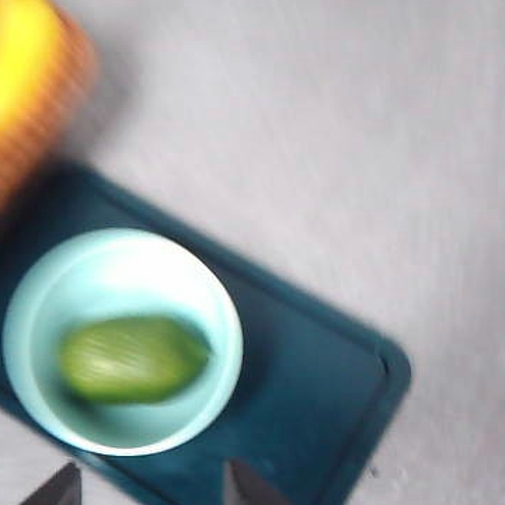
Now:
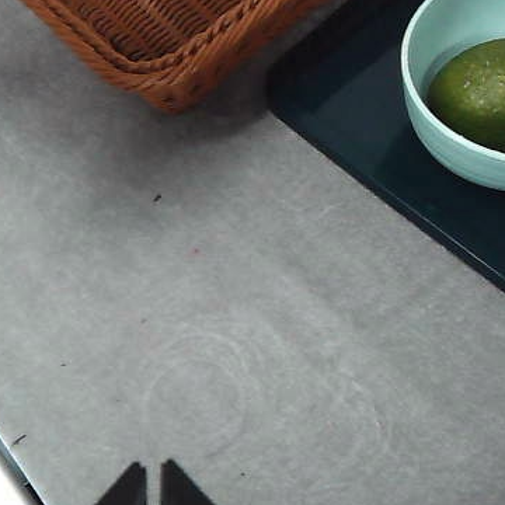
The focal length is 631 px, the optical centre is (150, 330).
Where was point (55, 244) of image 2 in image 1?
out of view
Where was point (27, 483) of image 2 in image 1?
out of view
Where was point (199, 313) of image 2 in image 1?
out of view
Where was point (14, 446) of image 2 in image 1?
out of view
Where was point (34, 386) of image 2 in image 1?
out of view
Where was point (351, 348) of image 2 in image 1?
out of view
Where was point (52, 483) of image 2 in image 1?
out of view
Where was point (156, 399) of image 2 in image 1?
out of view
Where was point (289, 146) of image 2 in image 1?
out of view
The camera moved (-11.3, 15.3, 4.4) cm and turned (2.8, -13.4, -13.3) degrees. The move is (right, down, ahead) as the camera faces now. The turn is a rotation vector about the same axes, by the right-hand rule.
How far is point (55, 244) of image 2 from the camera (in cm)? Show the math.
Match in image 1: out of view, so can't triangulate
Depth by eye ≈ 37.0 cm
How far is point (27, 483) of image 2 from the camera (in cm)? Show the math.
Match in image 1: out of view, so can't triangulate
Depth by eye ≈ 32.5 cm
